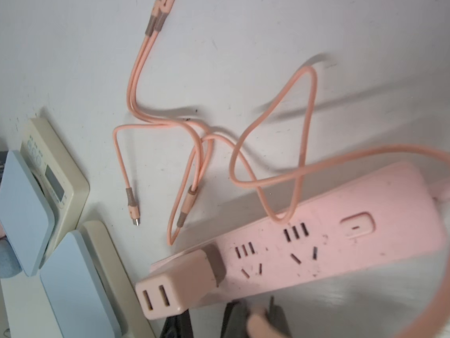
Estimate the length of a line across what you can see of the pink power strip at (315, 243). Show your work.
True size ≈ 18.0 cm
Endpoints: (142, 308), (433, 200)
Size in the image = √((433 - 142)² + (308 - 200)²) = 310 px
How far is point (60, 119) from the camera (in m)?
0.35
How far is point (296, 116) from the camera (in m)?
0.19
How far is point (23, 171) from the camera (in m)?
0.34
